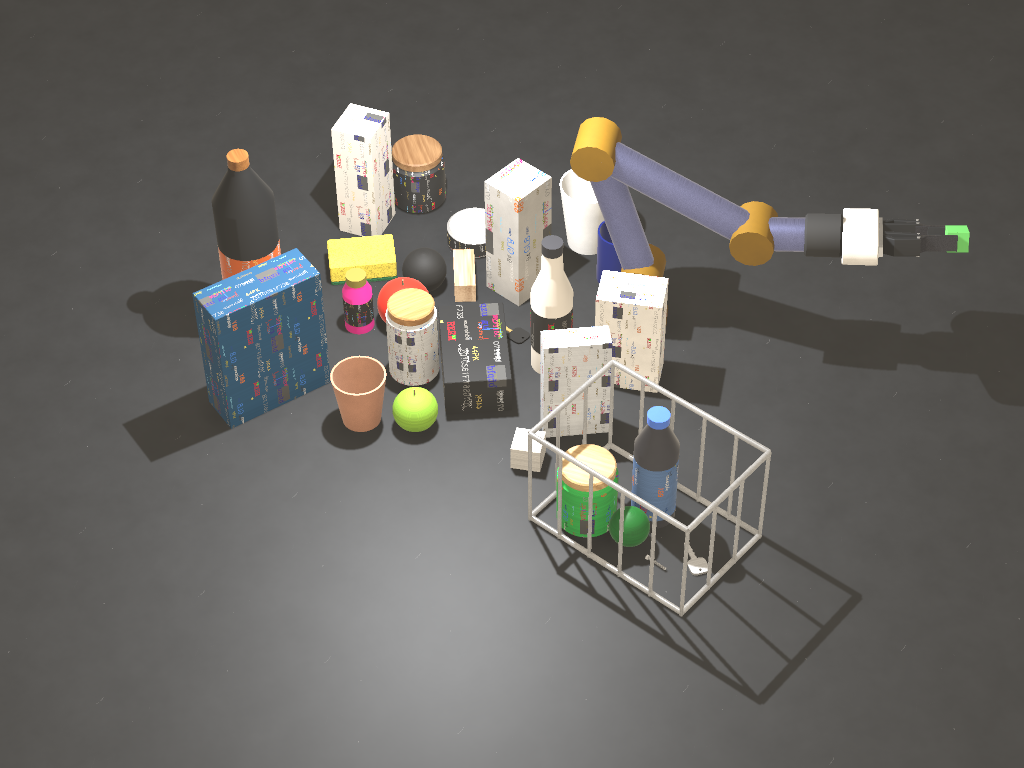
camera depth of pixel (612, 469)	2.76 m
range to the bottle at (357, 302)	3.06 m
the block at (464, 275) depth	3.14 m
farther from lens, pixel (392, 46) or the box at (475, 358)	Pixel (392, 46)
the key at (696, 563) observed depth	2.78 m
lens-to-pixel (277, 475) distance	2.90 m
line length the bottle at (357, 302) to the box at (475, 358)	0.21 m
